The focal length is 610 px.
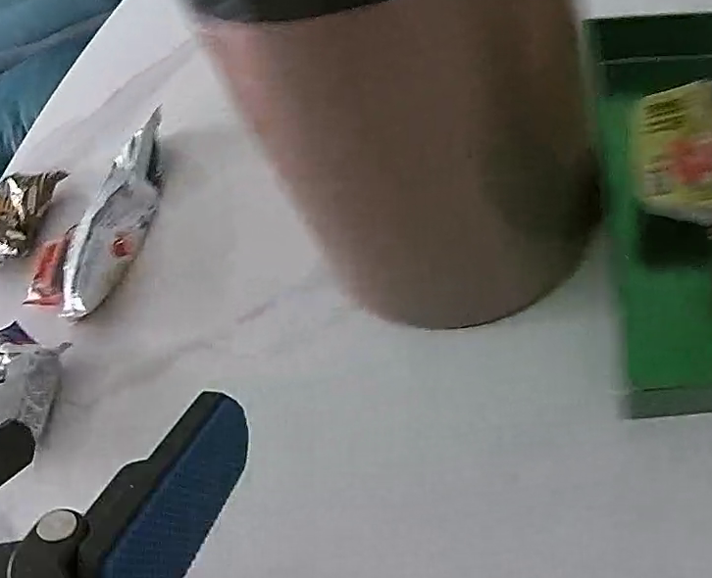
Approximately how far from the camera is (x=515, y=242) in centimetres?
22.8

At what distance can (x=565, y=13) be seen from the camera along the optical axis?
0.172 metres

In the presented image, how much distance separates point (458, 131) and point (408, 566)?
0.551ft

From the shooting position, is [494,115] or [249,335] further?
[249,335]

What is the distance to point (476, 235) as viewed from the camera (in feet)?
0.724

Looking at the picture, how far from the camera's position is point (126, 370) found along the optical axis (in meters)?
0.327

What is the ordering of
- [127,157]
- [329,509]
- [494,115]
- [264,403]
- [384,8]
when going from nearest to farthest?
1. [384,8]
2. [494,115]
3. [329,509]
4. [264,403]
5. [127,157]

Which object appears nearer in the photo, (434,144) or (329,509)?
(434,144)

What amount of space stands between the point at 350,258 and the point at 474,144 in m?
0.084

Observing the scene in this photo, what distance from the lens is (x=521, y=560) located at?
0.210m

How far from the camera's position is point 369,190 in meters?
0.205

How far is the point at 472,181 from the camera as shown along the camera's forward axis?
19.9 cm

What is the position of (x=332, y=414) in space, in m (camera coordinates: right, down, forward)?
(-0.012, 0.057, 0.270)

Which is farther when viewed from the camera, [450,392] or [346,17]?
[450,392]

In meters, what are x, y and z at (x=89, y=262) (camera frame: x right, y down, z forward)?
(-0.164, -0.012, 0.344)

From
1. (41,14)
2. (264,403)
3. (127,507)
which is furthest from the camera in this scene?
(41,14)

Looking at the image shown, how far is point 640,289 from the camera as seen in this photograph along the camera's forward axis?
244 mm

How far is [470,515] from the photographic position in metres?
0.226

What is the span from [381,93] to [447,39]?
0.082ft

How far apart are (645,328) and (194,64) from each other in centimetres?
40.4

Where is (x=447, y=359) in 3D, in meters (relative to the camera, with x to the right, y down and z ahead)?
(0.040, 0.031, 0.264)

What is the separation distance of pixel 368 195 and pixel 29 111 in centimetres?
108.1

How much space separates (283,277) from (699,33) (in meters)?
0.271
